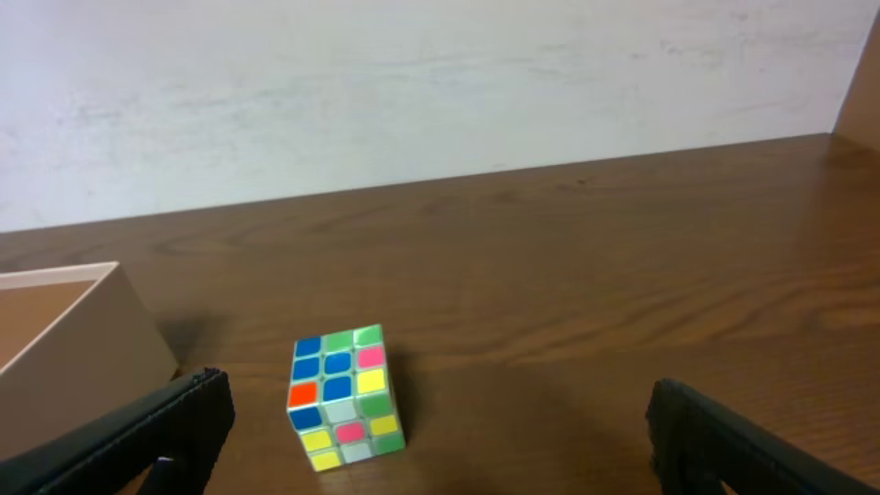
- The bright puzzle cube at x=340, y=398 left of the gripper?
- Yes.
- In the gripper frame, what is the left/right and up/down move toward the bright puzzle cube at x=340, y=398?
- 2.1 in to the left / 4.1 in down.
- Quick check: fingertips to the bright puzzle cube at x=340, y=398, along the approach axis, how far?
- Approx. 4.4 in.
